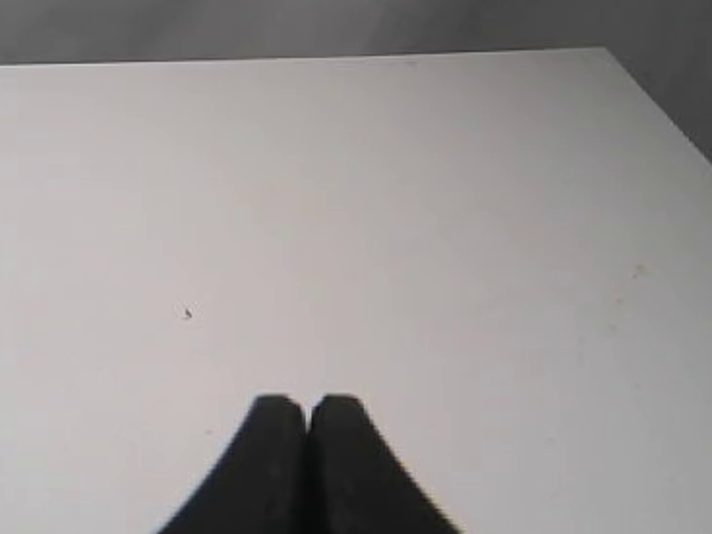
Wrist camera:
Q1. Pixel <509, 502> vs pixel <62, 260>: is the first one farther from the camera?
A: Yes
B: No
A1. B

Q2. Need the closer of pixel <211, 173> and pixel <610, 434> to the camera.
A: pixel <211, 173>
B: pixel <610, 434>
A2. B

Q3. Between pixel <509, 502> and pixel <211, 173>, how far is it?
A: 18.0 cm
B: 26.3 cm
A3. B

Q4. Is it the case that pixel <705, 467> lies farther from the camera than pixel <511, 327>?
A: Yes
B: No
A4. B

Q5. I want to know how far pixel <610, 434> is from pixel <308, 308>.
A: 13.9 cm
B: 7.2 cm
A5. A

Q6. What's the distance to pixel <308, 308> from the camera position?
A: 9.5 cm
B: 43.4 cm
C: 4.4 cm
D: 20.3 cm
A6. B

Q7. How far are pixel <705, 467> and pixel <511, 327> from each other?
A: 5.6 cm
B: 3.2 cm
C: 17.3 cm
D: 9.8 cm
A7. D

